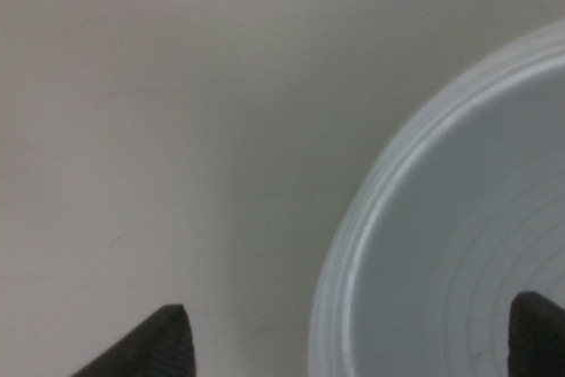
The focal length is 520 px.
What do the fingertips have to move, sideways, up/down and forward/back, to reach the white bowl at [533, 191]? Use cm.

5 to the right, 2 up and 4 forward

